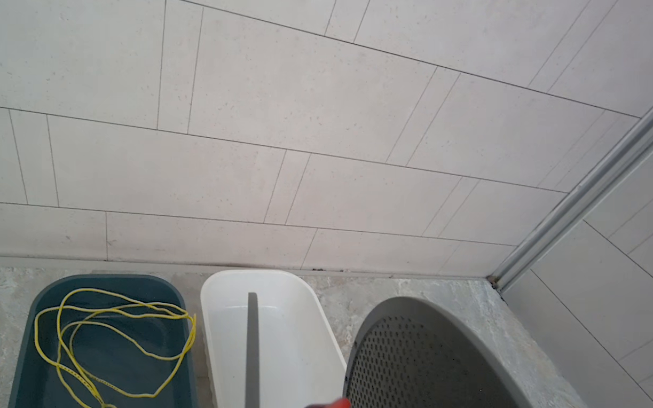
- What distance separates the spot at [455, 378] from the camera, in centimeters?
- 11.0 cm
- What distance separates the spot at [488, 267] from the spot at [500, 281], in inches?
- 1.5 in
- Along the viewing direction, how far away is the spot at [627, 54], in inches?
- 24.3 in
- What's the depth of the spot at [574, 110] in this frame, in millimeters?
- 648 mm
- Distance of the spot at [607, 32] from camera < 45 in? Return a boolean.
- true
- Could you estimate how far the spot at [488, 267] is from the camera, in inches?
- 33.5 in
